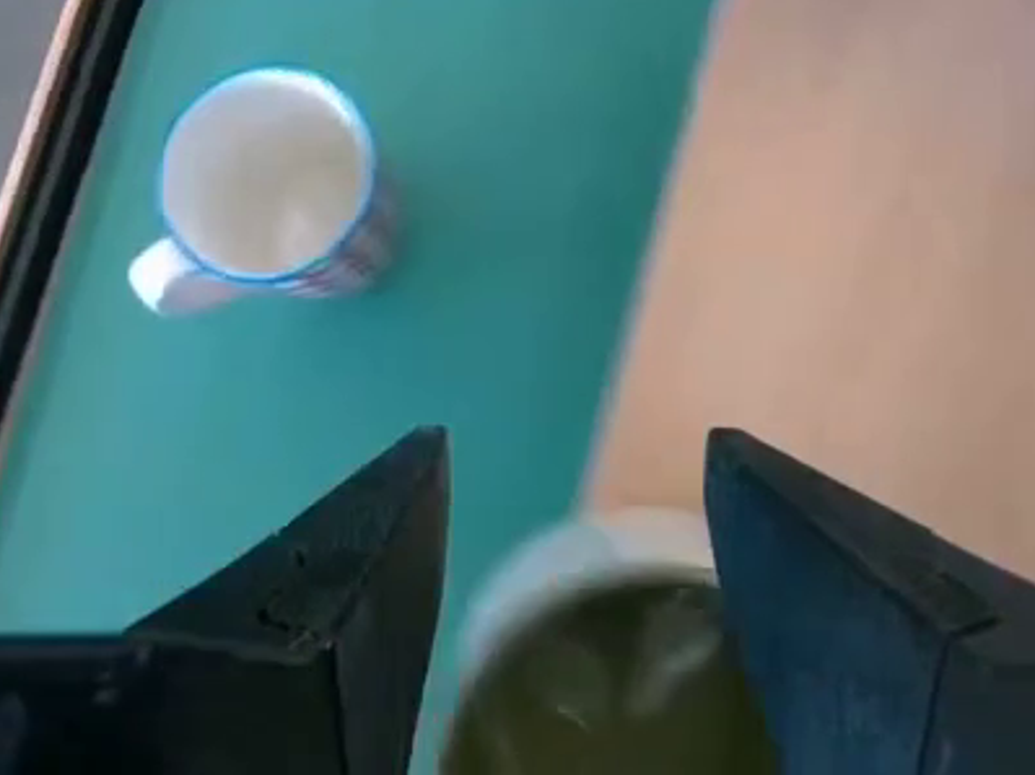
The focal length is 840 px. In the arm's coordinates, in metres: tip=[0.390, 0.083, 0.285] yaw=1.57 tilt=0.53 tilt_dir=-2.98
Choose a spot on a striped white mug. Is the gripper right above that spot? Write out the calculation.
Striped white mug: at (273, 195)
Spot straight below the gripper: (585, 465)
Offset right in the picture ~ -0.121 m
Offset up in the picture ~ 0.106 m
Picture right, in the arm's axes = (cos(yaw), sin(yaw)) = (cos(1.57), sin(1.57)) = (0.001, 1.000)
Picture up, in the arm's axes = (-sin(yaw), cos(yaw)) = (-1.000, 0.001)
Move = offset right * picture right + offset up * picture up = -0.121 * (0.001, 1.000) + 0.106 * (-1.000, 0.001) = (-0.106, -0.121) m
Target = tip + move = (0.390, 0.083) + (-0.106, -0.121) = (0.284, -0.038) m
Distance to move = sqrt((-0.106)**2 + (-0.121)**2) = 0.161 m
Lined up (within 0.02 m)? 0.161 >= 0.02, so no
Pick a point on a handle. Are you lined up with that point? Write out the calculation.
Handle: at (180, 291)
Spot straight below the gripper: (585, 465)
Offset right in the picture ~ -0.153 m
Offset up in the picture ~ 0.066 m
Picture right, in the arm's axes = (cos(yaw), sin(yaw)) = (cos(1.57), sin(1.57)) = (0.001, 1.000)
Picture up, in the arm's axes = (-sin(yaw), cos(yaw)) = (-1.000, 0.001)
Move = offset right * picture right + offset up * picture up = -0.153 * (0.001, 1.000) + 0.066 * (-1.000, 0.001) = (-0.066, -0.153) m
Target = tip + move = (0.390, 0.083) + (-0.066, -0.153) = (0.324, -0.070) m
Distance to move = sqrt((-0.066)**2 + (-0.153)**2) = 0.167 m
Lined up (within 0.02 m)? 0.167 >= 0.02, so no
